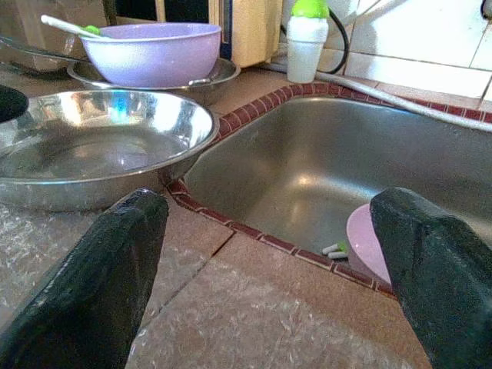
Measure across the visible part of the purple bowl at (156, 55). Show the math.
Real size ~ 12.4 cm
Opposite edges: (88, 55), (217, 55)
Apparent size = 217 - 88 = 129 px
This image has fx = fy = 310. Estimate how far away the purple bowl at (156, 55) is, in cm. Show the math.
Depth = focal length * real size / apparent size = 310 * 12.4 / 129 = 29.8 cm
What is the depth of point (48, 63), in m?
0.37
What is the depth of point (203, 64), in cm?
30.0
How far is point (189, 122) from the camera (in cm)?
23.6
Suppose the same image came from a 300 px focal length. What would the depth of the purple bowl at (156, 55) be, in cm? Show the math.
Depth = focal length * real size / apparent size = 300 * 12.4 / 129 = 28.8 cm
